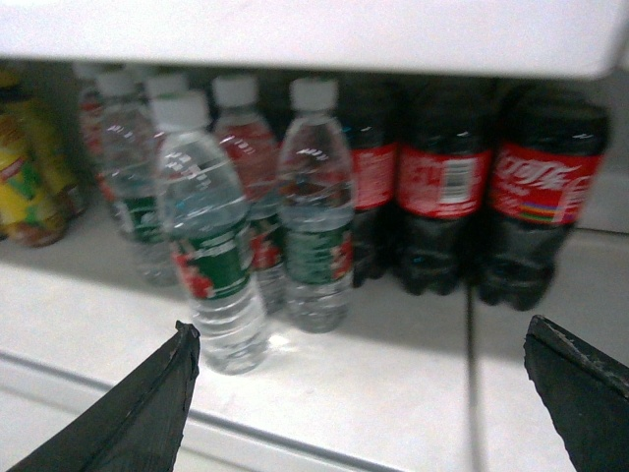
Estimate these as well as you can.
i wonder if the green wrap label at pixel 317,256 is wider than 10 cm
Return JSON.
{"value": false}
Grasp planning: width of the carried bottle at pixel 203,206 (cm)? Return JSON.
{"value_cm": 5.3}
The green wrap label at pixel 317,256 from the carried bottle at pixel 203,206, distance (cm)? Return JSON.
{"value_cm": 10.6}
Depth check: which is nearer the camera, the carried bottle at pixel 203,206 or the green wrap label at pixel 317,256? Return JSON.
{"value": "carried bottle"}
